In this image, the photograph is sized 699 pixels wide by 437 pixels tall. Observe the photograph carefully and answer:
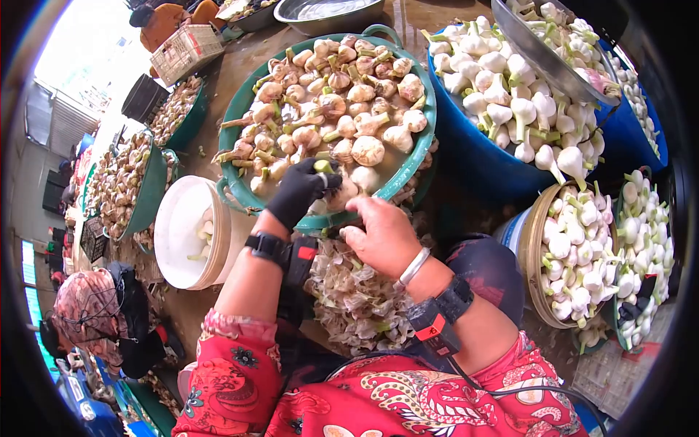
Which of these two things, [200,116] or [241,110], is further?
[200,116]

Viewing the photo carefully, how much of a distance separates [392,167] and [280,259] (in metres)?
0.278

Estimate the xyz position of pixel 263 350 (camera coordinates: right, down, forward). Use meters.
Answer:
(-0.102, 0.168, 0.217)

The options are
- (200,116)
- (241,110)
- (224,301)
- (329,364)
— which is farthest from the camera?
(200,116)

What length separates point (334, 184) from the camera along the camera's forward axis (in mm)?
363

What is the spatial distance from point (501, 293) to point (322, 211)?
34.8cm

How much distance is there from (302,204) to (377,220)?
0.127 m

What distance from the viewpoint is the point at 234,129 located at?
0.531m

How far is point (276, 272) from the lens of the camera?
11.24 inches

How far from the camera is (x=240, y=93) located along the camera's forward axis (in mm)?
523

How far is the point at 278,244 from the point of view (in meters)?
0.286

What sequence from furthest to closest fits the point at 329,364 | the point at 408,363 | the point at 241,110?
the point at 241,110 → the point at 329,364 → the point at 408,363

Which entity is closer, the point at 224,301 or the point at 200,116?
the point at 224,301

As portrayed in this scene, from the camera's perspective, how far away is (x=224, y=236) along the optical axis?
46.5 centimetres

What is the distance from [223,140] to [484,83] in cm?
63.7

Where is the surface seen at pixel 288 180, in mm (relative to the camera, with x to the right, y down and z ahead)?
(-87, -44, 319)

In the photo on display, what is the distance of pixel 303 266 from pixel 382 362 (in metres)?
0.213

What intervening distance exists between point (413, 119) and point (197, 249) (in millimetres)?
758

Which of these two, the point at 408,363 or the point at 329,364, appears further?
the point at 329,364

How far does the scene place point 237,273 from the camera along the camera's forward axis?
0.249 metres

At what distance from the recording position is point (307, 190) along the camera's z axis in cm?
32.0

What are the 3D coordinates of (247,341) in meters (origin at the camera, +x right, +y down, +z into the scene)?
(-0.117, 0.152, 0.208)

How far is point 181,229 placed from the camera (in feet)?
1.976
